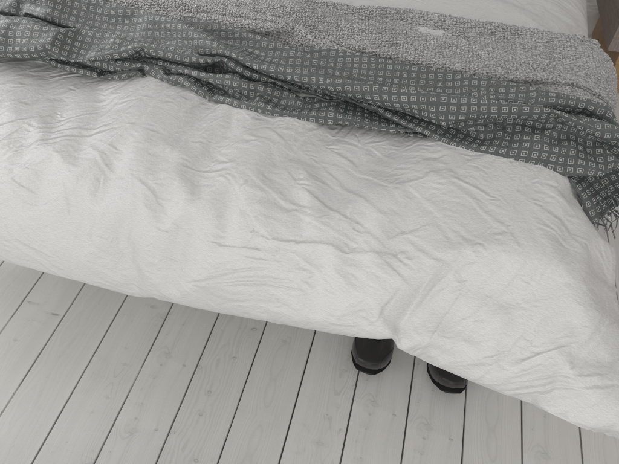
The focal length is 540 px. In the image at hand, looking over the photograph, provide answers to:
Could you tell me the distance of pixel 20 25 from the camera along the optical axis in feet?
4.73

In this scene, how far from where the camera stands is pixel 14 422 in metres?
1.35

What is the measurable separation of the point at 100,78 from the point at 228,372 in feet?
2.84

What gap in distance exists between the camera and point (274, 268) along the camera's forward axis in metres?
1.12

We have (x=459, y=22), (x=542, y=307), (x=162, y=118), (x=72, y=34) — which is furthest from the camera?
(x=459, y=22)

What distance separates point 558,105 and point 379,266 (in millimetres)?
581

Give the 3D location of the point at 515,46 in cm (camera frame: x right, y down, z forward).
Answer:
(57, -52, 149)

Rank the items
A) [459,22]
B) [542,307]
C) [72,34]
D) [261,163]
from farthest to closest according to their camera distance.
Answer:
1. [459,22]
2. [72,34]
3. [261,163]
4. [542,307]

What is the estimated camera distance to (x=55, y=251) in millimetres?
1234

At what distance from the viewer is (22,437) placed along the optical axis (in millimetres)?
1330

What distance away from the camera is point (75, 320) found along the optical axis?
1550mm

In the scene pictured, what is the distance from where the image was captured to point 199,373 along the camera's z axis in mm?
1448

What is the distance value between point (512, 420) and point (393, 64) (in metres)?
0.97

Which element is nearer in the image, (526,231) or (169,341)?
(526,231)

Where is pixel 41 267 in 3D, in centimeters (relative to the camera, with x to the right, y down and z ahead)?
(-64, 8, 127)

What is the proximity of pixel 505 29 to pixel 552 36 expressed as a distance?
0.42 feet

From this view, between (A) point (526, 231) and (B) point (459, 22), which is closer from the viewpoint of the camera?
(A) point (526, 231)

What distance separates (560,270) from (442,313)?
0.25 metres

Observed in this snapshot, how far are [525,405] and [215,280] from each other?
88cm

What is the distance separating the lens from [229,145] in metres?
1.28

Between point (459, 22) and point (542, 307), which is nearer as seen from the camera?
point (542, 307)

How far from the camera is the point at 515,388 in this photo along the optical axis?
3.51 ft

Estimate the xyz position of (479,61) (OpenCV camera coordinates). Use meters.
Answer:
(0.45, -0.45, 1.43)
